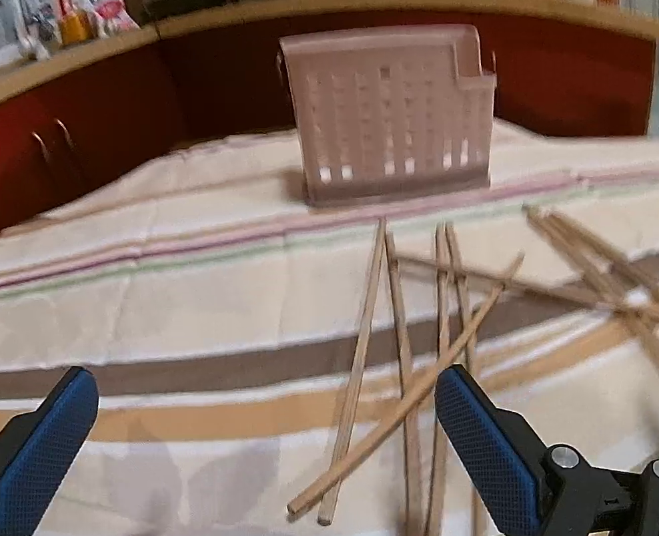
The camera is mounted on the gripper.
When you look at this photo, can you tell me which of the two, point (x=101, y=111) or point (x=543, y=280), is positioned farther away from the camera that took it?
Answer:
point (x=101, y=111)
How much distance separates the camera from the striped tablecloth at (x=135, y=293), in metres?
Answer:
0.295
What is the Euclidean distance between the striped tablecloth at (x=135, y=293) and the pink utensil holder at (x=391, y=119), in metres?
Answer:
0.251
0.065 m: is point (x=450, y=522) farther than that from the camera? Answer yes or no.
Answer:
yes
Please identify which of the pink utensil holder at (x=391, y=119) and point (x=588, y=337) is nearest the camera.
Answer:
point (x=588, y=337)
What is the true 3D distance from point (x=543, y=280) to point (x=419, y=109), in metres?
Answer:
0.169
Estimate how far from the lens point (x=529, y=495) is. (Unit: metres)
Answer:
0.068
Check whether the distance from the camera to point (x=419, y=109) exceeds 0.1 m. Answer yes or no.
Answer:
yes
